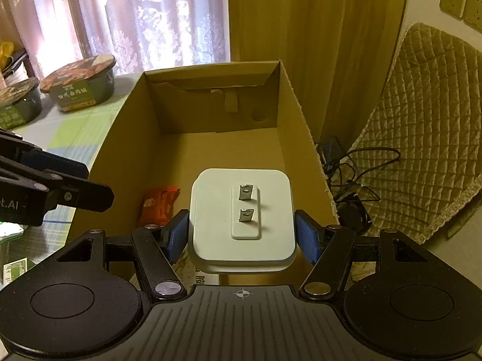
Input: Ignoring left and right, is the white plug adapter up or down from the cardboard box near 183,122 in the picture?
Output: down
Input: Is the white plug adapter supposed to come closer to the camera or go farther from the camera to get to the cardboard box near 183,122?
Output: farther
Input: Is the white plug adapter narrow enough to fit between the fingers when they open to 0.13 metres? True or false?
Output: true
